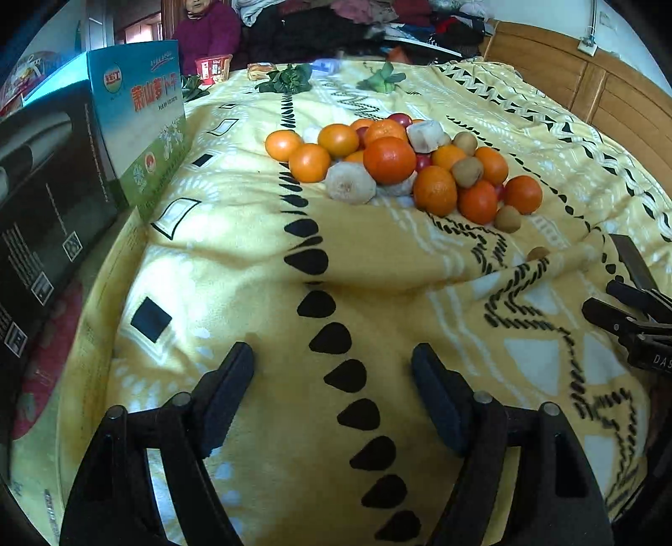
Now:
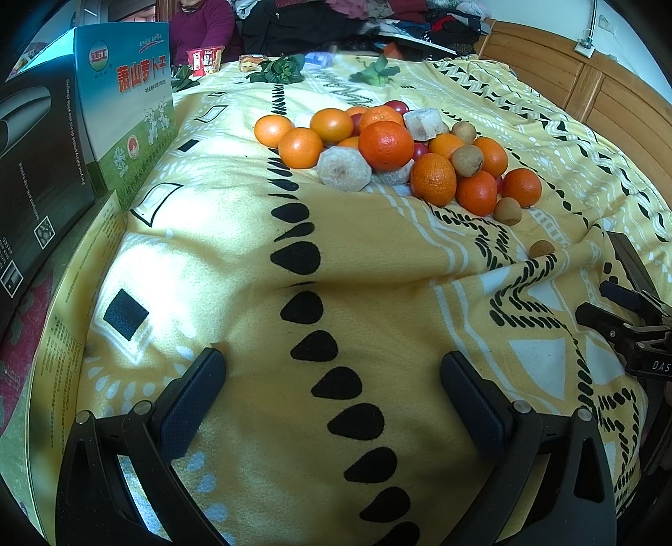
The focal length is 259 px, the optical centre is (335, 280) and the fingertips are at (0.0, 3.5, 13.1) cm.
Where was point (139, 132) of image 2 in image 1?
[155, 148]
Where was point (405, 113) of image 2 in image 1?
[408, 126]
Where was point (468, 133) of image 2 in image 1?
[469, 144]
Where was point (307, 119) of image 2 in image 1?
[315, 134]
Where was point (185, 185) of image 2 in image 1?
[203, 201]
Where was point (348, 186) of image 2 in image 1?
[355, 199]
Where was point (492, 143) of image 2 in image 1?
[493, 152]
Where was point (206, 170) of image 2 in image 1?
[221, 186]
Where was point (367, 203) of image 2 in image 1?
[371, 217]
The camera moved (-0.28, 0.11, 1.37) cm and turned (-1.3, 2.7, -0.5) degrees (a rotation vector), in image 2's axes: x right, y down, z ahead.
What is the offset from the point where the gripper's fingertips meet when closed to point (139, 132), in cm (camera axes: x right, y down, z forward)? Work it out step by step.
Same point in image 1: (155, 148)
Lens distortion: too large to triangulate
Depth ≈ 14.5 cm
Right of the camera ≈ -16.8 cm
Down from the camera ≈ -12.7 cm
From the fingertips = (right, down, depth) − fingertips = (-16.8, -12.7, 14.5) − (0.0, 3.5, 13.1) = (-16.8, -16.2, 1.4) cm
Between the fingers? no
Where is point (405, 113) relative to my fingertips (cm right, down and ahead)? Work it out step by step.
Same point in image 1: (408, 126)
Lens distortion: too large to triangulate
Depth ≈ 20.2 cm
Right of the camera ≈ 6.6 cm
Down from the camera ≈ -15.9 cm
From the fingertips = (right, down, depth) − fingertips = (6.6, -15.9, 20.2) − (0.0, 3.5, 13.1) = (6.6, -19.4, 7.1) cm
Between the fingers? no
